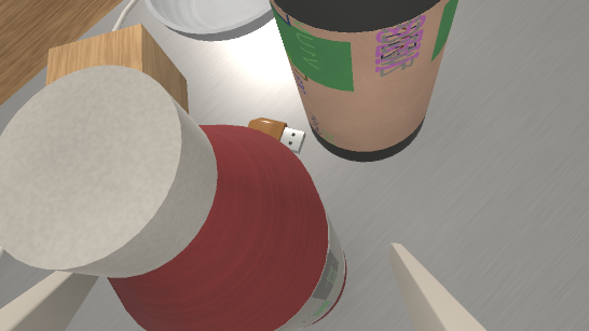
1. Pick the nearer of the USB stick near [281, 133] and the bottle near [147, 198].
the bottle
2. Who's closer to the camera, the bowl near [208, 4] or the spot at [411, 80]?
the spot at [411, 80]
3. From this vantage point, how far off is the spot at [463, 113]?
0.208 m
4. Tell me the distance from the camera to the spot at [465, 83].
0.214 m
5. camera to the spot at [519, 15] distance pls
0.222 m
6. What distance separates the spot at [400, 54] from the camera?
0.124 m
